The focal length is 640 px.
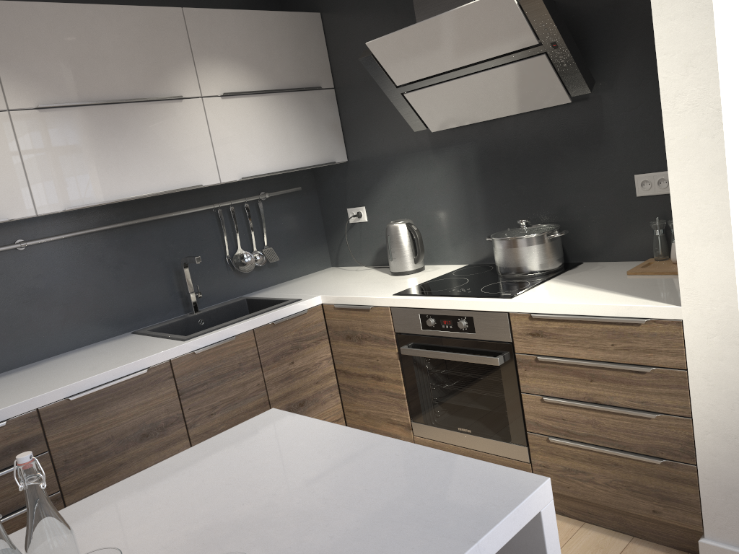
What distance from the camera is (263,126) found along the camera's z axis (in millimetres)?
3162

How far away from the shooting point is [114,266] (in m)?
2.97

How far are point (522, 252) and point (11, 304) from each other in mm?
2124

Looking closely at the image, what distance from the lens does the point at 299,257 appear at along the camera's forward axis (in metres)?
3.72

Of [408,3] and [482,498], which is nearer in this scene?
[482,498]

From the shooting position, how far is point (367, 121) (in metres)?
3.38

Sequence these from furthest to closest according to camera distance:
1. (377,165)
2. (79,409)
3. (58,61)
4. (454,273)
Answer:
(377,165), (454,273), (58,61), (79,409)

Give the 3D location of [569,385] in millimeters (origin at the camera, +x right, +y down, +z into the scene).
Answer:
(685, 373, 2198)

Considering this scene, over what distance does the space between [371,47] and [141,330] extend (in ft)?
5.38

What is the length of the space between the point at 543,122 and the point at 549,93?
186 millimetres

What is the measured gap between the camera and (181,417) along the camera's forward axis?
2557 millimetres

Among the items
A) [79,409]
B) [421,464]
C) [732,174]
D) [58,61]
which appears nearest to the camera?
[421,464]

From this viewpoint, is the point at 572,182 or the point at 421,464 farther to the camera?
the point at 572,182

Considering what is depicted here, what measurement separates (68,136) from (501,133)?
5.91ft

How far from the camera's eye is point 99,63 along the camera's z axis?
103 inches

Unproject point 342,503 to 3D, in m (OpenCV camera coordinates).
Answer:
(-0.05, 0.40, 1.12)

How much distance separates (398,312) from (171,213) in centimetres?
125

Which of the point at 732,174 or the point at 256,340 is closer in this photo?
the point at 732,174

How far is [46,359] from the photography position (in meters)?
2.75

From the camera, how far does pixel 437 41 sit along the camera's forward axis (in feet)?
8.30

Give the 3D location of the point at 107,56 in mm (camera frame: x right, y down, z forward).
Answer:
(-1077, -908, 2635)

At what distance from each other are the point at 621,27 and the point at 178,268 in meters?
2.24

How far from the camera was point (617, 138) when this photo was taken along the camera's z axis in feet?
8.11
